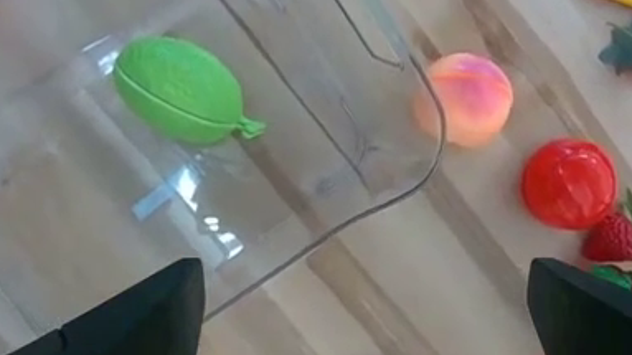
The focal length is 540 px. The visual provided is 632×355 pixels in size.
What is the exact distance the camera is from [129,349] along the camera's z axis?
2.76 inches

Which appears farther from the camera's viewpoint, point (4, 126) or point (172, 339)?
point (4, 126)

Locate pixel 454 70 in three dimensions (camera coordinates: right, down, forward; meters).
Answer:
(0.076, -0.059, 0.295)

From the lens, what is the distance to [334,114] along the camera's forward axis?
0.327 m

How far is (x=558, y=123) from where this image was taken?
1.114 ft

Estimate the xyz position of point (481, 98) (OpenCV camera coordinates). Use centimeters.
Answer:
(8.9, -4.3, 29.1)

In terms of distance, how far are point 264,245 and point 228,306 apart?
42 millimetres

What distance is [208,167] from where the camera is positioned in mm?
321

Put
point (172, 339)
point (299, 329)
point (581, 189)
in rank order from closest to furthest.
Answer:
point (172, 339) < point (581, 189) < point (299, 329)

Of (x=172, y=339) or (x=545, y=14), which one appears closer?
(x=172, y=339)

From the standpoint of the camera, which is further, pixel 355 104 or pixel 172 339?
pixel 355 104

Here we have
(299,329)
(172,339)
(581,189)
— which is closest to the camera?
(172,339)

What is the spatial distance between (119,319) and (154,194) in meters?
0.252

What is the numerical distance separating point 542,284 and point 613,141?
0.285m

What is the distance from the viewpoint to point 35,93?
31.3 cm

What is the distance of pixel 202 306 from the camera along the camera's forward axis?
0.105 m

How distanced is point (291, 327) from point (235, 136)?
120 millimetres

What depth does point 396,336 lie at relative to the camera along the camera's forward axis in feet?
1.087

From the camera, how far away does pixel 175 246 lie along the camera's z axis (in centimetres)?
32.0

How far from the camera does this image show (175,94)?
0.879 feet

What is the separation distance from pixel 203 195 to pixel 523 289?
8.20 inches

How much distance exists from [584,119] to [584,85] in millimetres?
22

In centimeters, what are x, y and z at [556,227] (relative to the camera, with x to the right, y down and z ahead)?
(14.4, 3.0, 31.8)
